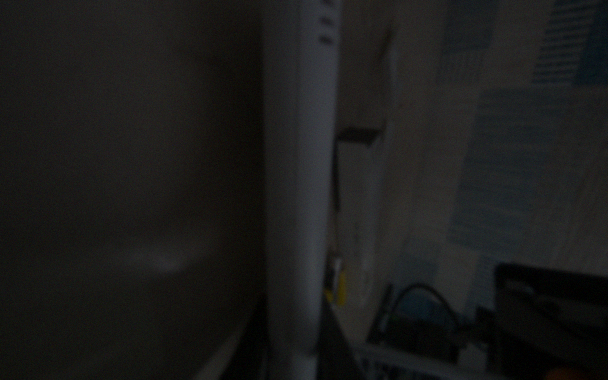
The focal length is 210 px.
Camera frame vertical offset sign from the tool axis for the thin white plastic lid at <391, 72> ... Up
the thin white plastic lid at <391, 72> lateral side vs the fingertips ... Right
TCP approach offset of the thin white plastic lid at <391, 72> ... 0.14 metres
